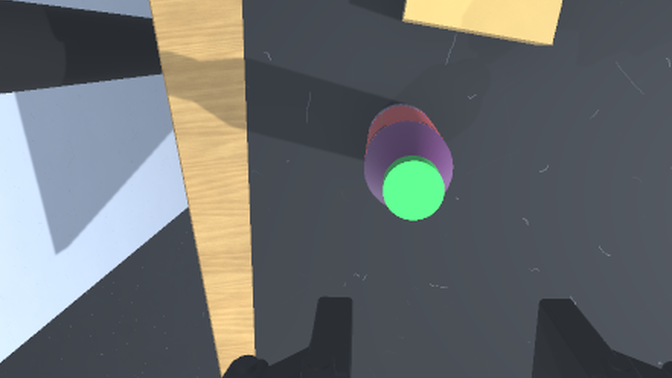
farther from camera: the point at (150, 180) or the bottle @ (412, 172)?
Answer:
The point at (150, 180)
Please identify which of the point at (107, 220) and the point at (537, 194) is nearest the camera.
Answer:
The point at (537, 194)
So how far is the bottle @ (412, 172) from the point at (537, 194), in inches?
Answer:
Roughly 7.9 in
